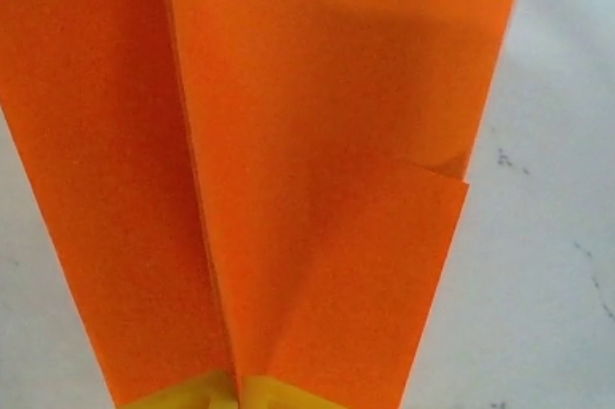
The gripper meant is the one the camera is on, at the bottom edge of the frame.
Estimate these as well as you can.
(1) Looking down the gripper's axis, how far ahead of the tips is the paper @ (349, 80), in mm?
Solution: 40 millimeters along the approach axis.
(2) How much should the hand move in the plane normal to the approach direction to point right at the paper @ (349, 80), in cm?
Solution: It's 1.9 centimeters to the right and 3.8 centimeters up.
